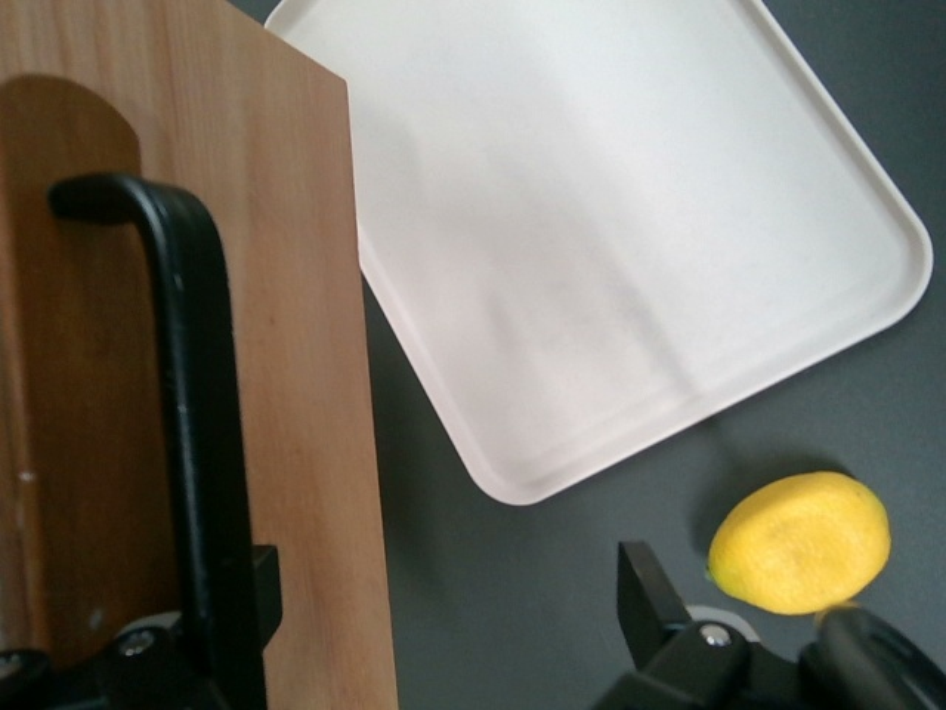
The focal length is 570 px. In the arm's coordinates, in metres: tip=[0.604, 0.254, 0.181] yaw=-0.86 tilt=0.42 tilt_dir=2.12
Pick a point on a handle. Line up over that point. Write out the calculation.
Handle: pixel (192, 416)
Spot straight below the gripper: (602, 423)
Gap right in the image ≈ -0.018 m
Gap up in the image ≈ 0.046 m
Image right, in the arm's axes = (cos(yaw), sin(yaw)) = (cos(-0.86), sin(-0.86)) = (0.652, -0.758)
Image up, in the arm's axes = (-sin(yaw), cos(yaw)) = (0.758, 0.652)
Move = gap right × image right + gap up × image up = -0.018 × (0.652, -0.758) + 0.046 × (0.758, 0.652) = (0.023, 0.044) m
Goal = tip + move = (0.604, 0.254) + (0.023, 0.044) = (0.627, 0.298) m
Length of the move = √(0.023² + 0.044²) = 0.050 m
Lined up already (within 0.02 m)? 0.050 ≥ 0.02, so no
